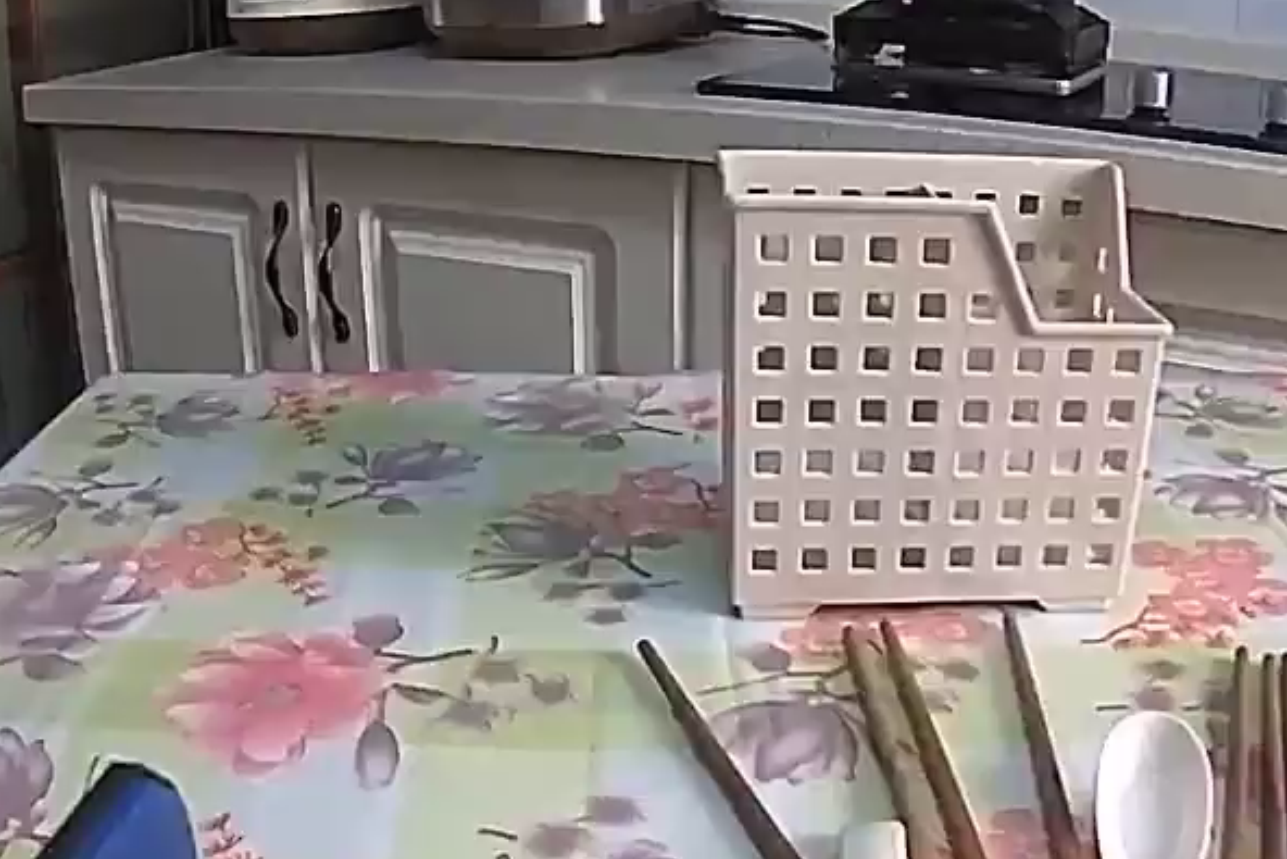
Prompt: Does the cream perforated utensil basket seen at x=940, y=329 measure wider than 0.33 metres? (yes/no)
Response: no

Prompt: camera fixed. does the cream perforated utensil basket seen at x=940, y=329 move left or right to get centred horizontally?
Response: left

